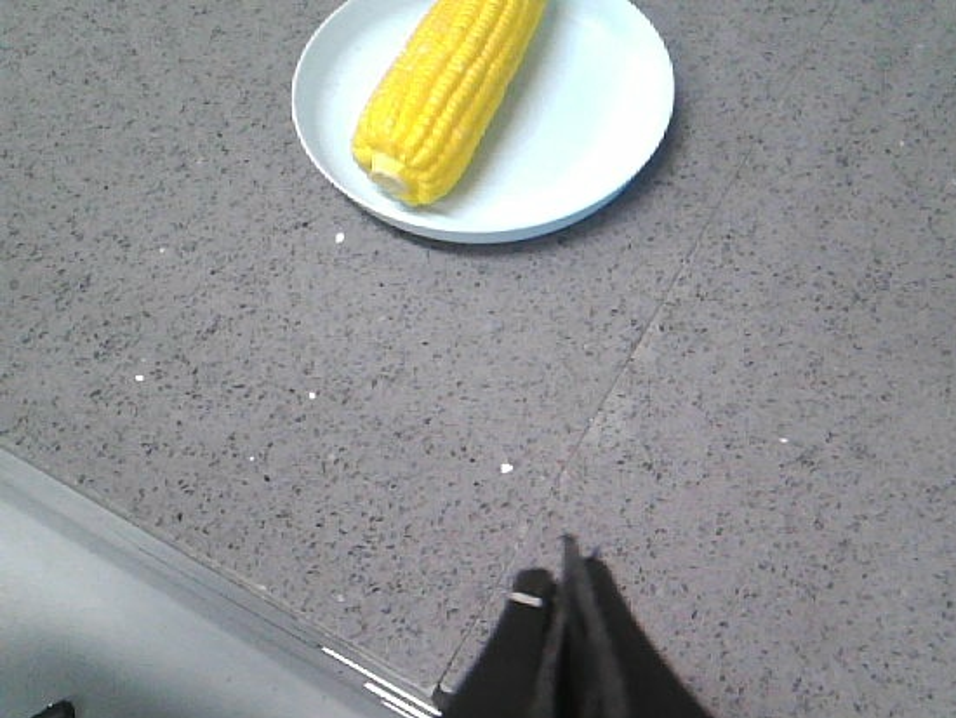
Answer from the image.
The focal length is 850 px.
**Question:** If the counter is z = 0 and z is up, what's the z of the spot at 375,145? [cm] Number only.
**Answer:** 3.8

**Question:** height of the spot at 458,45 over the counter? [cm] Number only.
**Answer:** 4.8

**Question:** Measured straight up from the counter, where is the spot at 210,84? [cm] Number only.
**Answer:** 0.0

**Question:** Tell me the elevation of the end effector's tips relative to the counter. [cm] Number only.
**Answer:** 19.8

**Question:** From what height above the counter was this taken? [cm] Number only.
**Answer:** 31.6

